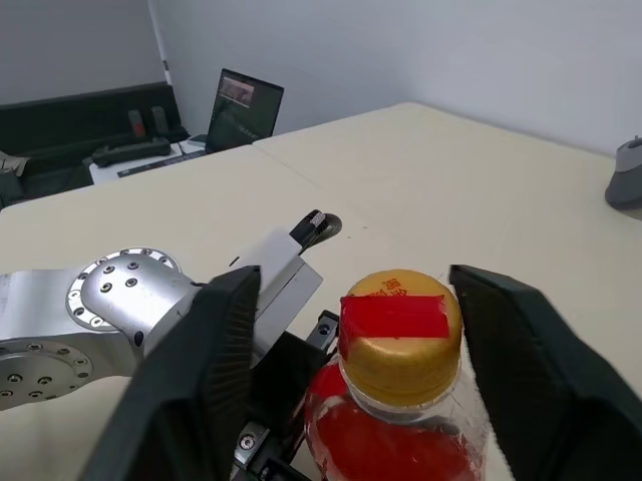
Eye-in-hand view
Give the depth of the spot at <300, 234> relative to the camera. In centimetres, please. 17.3
which one closer to camera, the spot at <180, 279> or the yellow-orange screw cap seen at <402, 336>? yellow-orange screw cap seen at <402, 336>
Could you tell me how far apart the yellow-orange screw cap seen at <402, 336> and the spot at <265, 84> really are, in centimetres? 89.7
